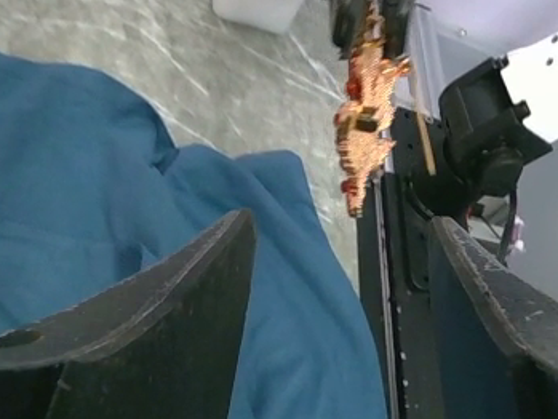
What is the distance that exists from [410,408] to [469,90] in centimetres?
24.2

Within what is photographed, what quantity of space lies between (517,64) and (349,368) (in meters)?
0.26

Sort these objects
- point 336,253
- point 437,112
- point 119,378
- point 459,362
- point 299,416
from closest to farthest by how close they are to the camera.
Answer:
point 119,378, point 459,362, point 299,416, point 336,253, point 437,112

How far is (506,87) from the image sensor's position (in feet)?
1.48

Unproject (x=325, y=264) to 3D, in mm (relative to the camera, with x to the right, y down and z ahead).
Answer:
(36, 41, 477)

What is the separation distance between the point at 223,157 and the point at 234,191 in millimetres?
26

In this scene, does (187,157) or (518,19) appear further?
(518,19)

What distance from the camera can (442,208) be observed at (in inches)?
21.45

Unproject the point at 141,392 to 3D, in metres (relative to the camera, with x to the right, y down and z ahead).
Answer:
(-0.017, 0.023, 0.083)

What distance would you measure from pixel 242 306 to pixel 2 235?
1.012 feet

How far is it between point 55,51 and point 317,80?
9.16 inches

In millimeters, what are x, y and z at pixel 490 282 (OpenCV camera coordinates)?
(34, 12, 99)

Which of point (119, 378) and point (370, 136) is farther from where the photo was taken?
point (370, 136)

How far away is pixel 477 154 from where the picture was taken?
46.8cm

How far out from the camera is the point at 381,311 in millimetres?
499

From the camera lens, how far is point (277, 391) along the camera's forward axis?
42.0 centimetres

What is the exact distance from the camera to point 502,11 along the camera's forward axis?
74.8cm

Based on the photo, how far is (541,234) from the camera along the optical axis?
61.1cm

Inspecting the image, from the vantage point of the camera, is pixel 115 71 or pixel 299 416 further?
pixel 115 71

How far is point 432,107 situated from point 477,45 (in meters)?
0.17

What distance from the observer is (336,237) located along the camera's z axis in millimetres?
515

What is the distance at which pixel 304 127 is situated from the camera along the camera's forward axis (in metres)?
0.56

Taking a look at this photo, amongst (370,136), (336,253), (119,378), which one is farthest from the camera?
(336,253)
